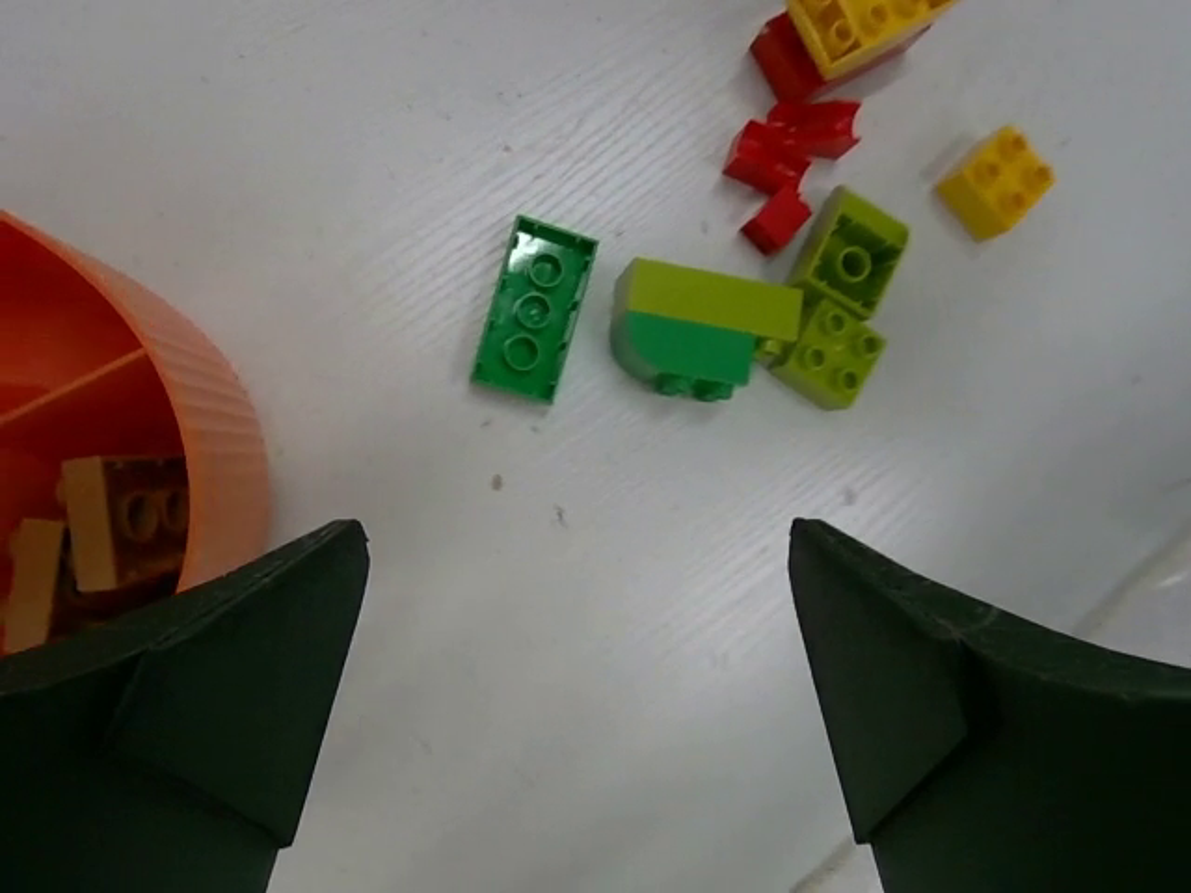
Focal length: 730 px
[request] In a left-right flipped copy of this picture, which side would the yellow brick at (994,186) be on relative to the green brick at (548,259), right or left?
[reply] left
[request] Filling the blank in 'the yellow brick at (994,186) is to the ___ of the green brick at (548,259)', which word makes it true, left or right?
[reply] right
